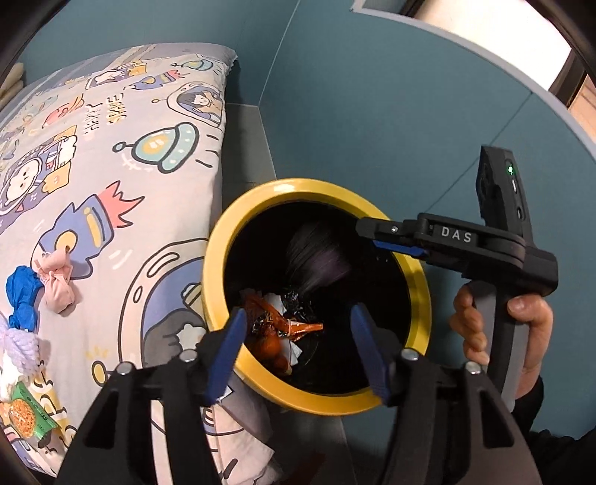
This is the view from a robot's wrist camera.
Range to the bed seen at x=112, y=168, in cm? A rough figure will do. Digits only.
27
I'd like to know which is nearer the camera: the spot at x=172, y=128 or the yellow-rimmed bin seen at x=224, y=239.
yellow-rimmed bin seen at x=224, y=239
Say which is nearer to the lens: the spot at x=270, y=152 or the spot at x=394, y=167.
spot at x=394, y=167
